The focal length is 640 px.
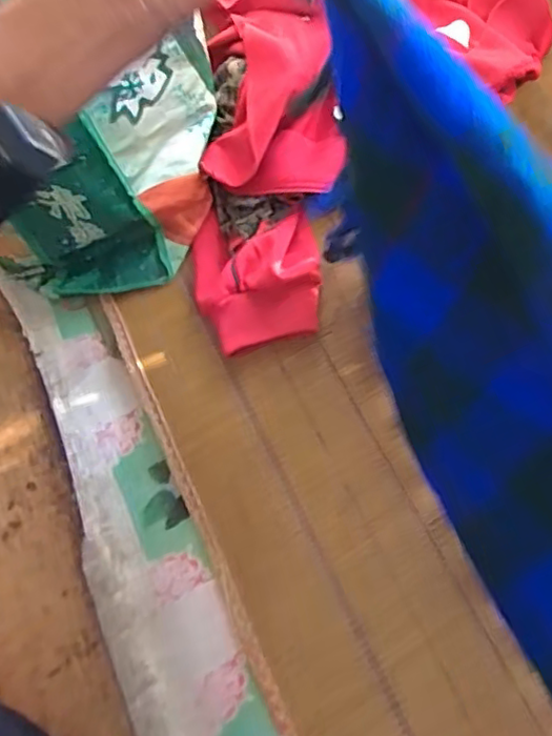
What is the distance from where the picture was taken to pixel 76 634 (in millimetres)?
594

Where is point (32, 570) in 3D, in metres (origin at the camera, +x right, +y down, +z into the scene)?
(-0.181, 0.145, 0.612)

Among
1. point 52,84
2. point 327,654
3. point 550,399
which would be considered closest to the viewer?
point 52,84

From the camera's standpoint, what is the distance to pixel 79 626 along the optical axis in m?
0.594

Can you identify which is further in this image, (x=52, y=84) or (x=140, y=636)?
(x=140, y=636)

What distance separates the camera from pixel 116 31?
0.932 feet

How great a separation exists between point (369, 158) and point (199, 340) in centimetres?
32.7

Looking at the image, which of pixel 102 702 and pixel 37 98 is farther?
pixel 102 702

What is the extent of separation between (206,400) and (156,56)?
29.7 cm

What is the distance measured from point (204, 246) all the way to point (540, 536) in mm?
411

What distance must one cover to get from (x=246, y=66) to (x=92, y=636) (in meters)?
0.506

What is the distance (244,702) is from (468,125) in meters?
0.473

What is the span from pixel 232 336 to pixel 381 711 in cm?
30.3

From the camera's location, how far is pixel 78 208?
56.5cm

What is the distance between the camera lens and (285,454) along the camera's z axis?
1.933 ft

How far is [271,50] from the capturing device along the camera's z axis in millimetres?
600

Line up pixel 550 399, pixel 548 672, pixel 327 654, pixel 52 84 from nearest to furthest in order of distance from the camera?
pixel 52 84, pixel 550 399, pixel 548 672, pixel 327 654

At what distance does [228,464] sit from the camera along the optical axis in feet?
1.976

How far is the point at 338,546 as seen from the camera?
563 millimetres

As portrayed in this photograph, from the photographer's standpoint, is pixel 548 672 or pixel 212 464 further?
pixel 212 464

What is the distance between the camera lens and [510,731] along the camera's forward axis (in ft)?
1.667

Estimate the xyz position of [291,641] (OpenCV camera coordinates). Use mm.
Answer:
(21, 197, 559)

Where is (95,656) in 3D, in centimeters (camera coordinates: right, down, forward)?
(-12.4, 20.2, 58.8)
